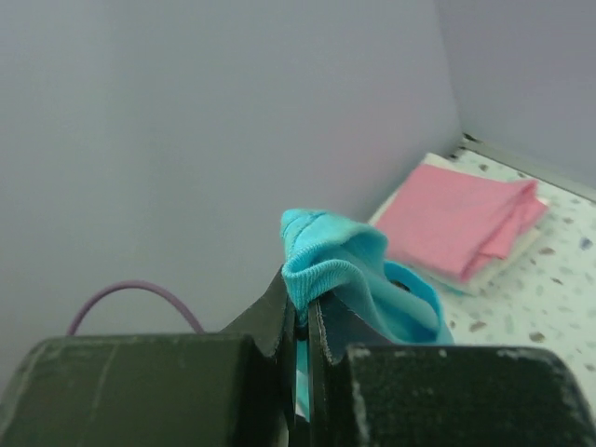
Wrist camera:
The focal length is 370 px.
**The spot at (23, 102) closer than the spot at (350, 61)? (yes/no)**
Yes.

**what depth is the spot at (308, 159) at
Round it.**
About 26 inches.

**The spot at (126, 322) — depth? Round it.**
About 25 inches.

